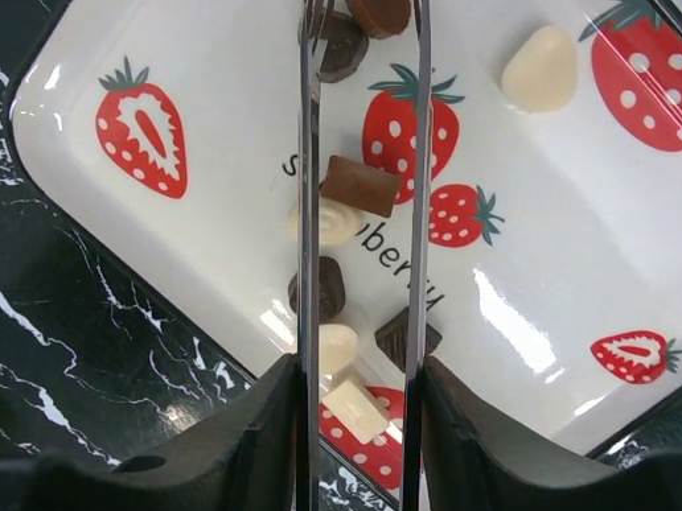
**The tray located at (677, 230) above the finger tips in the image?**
Yes.

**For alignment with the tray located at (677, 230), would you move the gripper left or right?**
Right.

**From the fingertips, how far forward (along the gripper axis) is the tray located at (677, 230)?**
11 cm.

